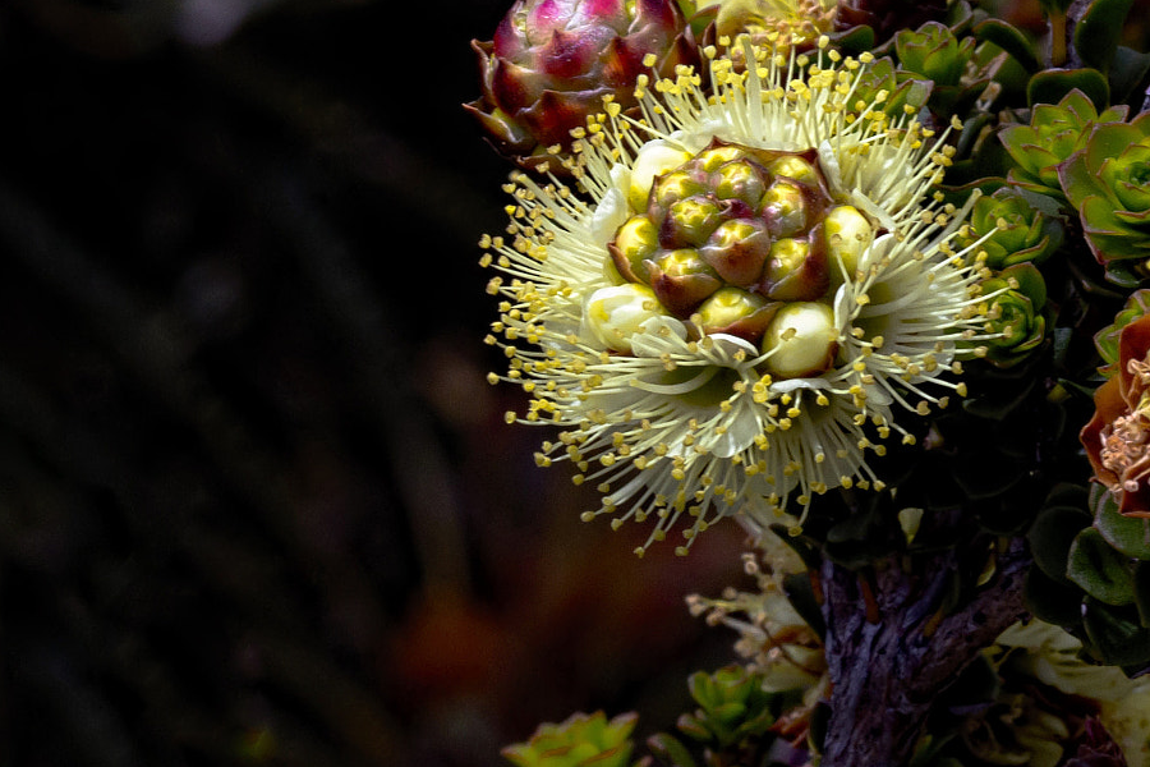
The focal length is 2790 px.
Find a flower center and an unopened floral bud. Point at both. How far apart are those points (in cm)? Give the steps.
Flower center: at (734, 253), depth ~ 17.9 cm
Unopened floral bud: at (575, 59), depth ~ 18.9 cm
Offset across the image ~ 1.8 cm
Depth offset = 18.9 - 17.9 = 1.0 cm
Distance = sqrt(offset across the image**2 + depth offset**2) = sqrt(1.8**2 + 1.0**2) = 2.1 cm
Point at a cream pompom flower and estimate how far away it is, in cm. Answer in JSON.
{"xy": [739, 292], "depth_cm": 18.0}
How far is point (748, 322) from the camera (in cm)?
17.9
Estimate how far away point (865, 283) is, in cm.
18.0
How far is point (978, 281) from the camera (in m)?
0.18
